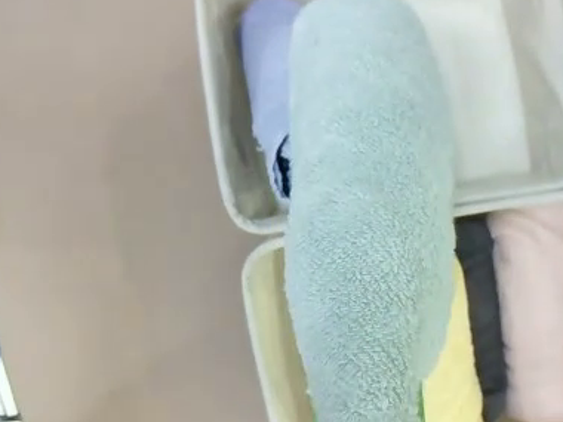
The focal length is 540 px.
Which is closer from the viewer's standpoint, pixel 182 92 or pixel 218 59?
pixel 218 59

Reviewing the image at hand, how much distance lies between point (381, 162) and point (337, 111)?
0.02 meters

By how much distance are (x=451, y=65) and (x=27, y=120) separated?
455 mm

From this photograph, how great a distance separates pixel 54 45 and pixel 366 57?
0.52m

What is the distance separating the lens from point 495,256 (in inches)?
17.05

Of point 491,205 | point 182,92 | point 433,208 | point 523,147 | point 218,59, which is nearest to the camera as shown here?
point 433,208

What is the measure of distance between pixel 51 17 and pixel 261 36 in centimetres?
28.7

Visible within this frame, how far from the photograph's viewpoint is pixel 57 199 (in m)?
0.56

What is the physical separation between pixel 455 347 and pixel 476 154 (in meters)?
0.20

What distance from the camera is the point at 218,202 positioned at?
1.737 ft

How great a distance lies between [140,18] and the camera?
1.756 feet

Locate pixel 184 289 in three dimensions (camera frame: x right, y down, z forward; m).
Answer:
(-0.100, 0.078, 0.538)

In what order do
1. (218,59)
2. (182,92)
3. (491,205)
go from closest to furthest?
(491,205)
(218,59)
(182,92)

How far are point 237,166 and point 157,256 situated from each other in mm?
180

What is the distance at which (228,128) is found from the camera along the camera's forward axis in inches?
16.12

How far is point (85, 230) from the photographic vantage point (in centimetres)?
55.2

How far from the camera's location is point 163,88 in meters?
0.53

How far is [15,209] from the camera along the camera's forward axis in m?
0.56

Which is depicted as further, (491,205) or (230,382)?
(230,382)

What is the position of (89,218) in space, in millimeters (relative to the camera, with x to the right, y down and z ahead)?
(-205, 4, 550)

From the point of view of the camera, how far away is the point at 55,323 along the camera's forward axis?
0.56m

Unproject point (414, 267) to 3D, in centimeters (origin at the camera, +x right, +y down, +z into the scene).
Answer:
(3.1, 1.3, 12.2)

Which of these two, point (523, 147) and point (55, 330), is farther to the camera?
point (55, 330)
